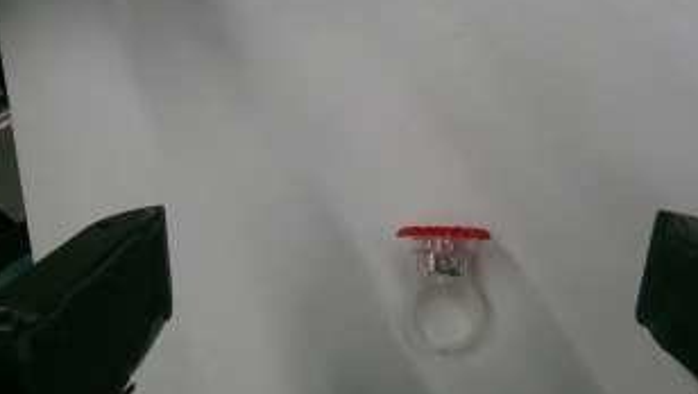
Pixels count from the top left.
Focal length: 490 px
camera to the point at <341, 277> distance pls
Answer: 146 mm.
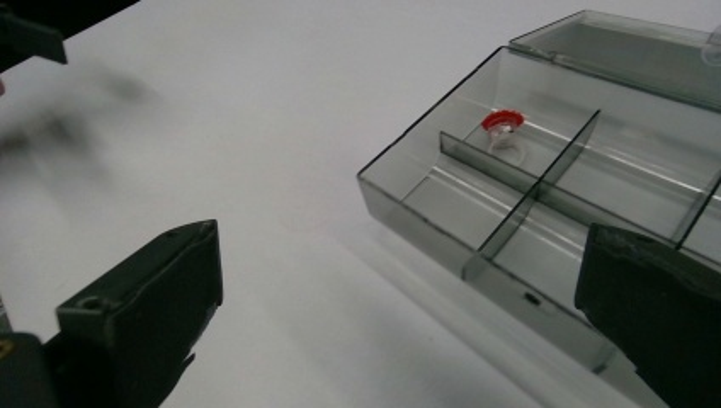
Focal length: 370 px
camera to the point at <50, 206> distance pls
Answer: 283 mm.
